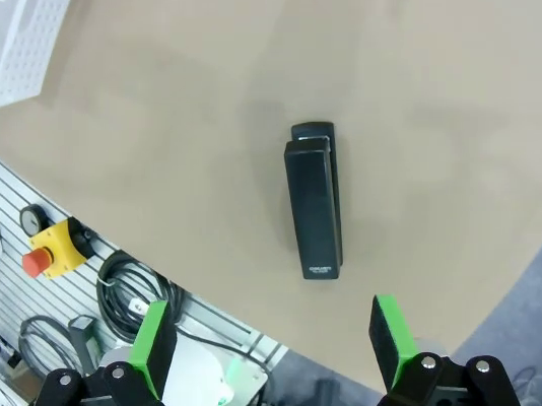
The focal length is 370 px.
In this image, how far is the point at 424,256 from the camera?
29.3cm

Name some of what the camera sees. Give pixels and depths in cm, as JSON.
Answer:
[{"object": "stapler", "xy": [315, 200], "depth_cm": 25.1}, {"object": "red emergency button", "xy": [52, 246], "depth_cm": 48.4}]

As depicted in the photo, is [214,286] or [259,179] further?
[214,286]

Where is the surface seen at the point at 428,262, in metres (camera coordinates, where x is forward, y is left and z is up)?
(0.294, -0.135, -0.051)

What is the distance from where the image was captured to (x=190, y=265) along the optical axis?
13.51 inches

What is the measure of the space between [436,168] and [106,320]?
51.8 centimetres

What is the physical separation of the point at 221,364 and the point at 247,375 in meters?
0.042

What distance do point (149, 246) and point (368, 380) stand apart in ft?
0.855

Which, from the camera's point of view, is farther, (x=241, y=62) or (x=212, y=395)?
(x=212, y=395)

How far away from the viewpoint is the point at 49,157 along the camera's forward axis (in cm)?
34.4

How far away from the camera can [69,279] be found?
1.863ft

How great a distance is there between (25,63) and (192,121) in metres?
0.176

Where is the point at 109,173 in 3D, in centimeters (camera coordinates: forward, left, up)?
(33.3, 15.6, 2.9)

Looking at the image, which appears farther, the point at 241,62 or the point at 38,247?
the point at 38,247

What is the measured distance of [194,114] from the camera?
0.298 metres

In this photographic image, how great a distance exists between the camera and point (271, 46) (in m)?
0.269

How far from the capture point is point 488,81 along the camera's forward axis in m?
0.240

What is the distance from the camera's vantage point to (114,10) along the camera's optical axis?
11.12 inches
